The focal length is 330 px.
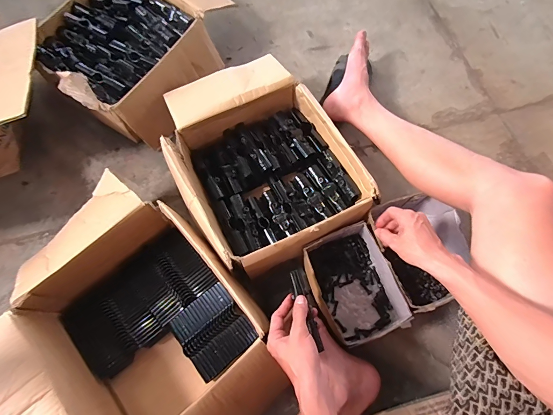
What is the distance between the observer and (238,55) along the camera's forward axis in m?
0.915

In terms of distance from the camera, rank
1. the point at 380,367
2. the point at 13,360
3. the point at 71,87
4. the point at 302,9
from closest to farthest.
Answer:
the point at 13,360, the point at 380,367, the point at 71,87, the point at 302,9

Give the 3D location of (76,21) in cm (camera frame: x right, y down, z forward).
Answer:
(-46.9, -43.7, 80.8)

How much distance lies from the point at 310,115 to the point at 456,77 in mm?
438

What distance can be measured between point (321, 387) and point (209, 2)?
87.4cm

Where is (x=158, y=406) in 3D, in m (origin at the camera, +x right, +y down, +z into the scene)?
(-0.210, 0.357, 0.610)

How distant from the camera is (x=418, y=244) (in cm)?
49.6

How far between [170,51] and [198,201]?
377mm

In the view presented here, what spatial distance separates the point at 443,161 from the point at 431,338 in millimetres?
346

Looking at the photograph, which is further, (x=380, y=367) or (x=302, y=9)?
(x=302, y=9)

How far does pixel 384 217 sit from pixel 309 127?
0.274 m

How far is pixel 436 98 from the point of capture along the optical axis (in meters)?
0.841

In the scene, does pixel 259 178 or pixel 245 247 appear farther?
pixel 259 178

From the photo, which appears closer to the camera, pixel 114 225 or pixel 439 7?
pixel 114 225

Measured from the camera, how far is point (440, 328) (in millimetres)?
643

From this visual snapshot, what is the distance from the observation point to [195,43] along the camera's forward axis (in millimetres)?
799

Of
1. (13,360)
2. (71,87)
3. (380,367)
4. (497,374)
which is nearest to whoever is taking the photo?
(497,374)

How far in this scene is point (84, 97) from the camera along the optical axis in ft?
2.307

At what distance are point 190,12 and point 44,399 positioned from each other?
0.820 meters

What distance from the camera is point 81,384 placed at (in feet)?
1.832

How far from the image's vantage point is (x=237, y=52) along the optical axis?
92.0cm

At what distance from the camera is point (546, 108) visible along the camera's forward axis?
81.5 centimetres

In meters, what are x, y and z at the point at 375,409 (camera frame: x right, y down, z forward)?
(0.181, 0.366, 0.595)
